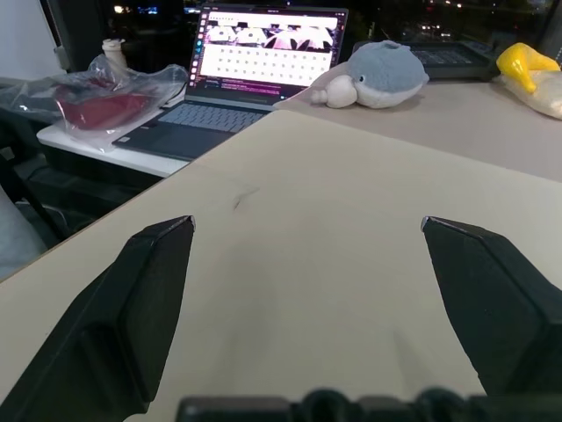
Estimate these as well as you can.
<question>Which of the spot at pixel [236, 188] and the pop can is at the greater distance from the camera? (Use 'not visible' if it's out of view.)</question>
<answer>not visible</answer>
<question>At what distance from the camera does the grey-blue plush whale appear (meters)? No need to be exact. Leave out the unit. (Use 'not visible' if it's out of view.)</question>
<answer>0.35</answer>
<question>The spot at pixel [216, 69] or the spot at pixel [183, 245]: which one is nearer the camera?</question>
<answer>spot at pixel [183, 245]</answer>
